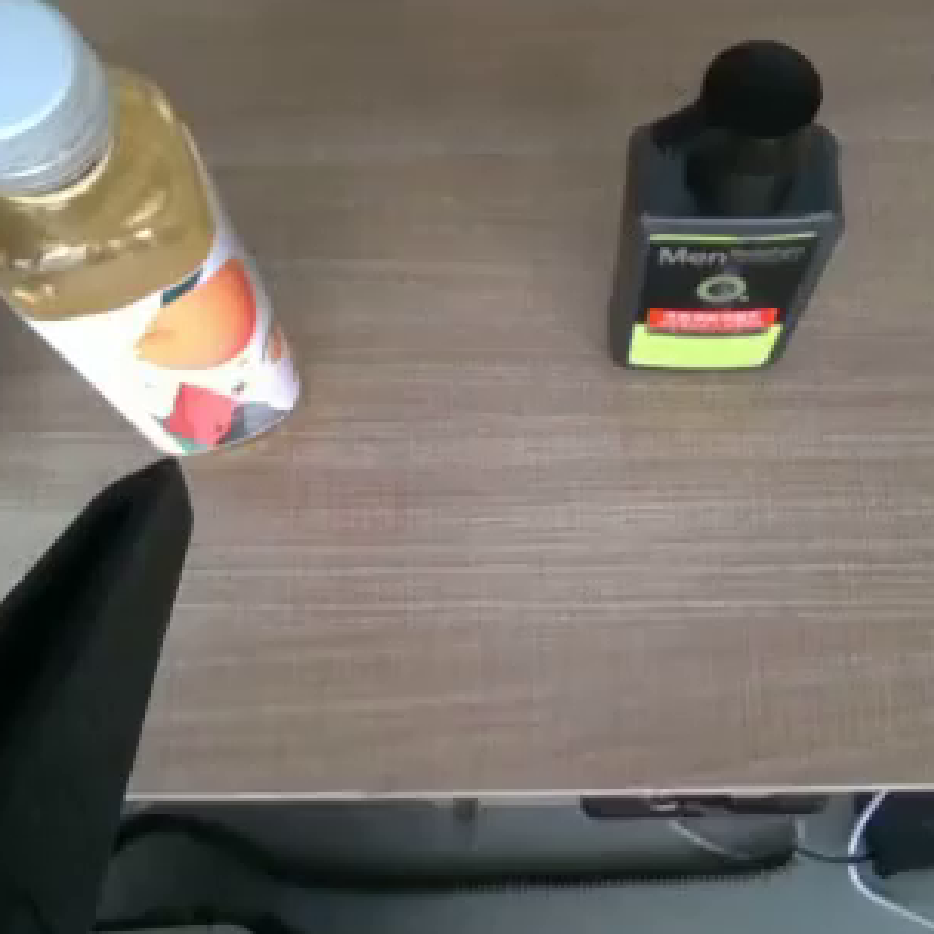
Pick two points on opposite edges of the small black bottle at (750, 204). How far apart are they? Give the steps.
Physical span ≈ 6.1 cm
Endpoints: (624, 204), (839, 204)
Apparent span = 839 − 624 = 215 px
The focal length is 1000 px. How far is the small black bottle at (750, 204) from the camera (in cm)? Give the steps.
Distance from the camera = focal length × physical span / apparent span = 1000 × 6.1 / 215 = 28.4 cm
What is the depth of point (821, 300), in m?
0.385
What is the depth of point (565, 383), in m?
0.377
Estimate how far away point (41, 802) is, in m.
0.080
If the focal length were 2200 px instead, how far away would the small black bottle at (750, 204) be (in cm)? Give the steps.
Distance from the camera = focal length × physical span / apparent span = 2200 × 6.1 / 215 = 62.4 cm
